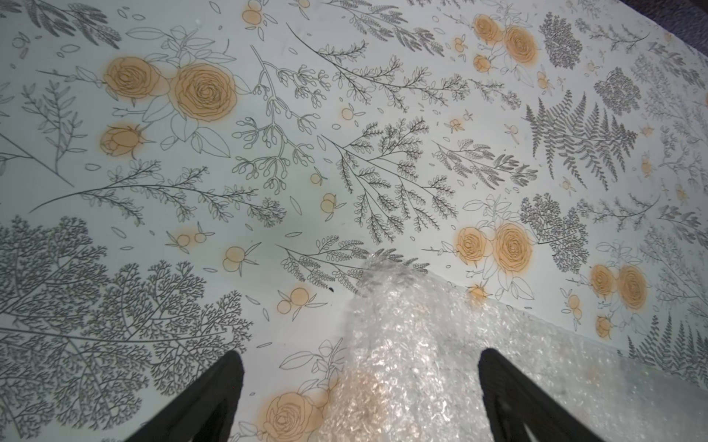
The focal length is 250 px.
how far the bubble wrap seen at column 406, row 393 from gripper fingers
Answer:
0.105 m
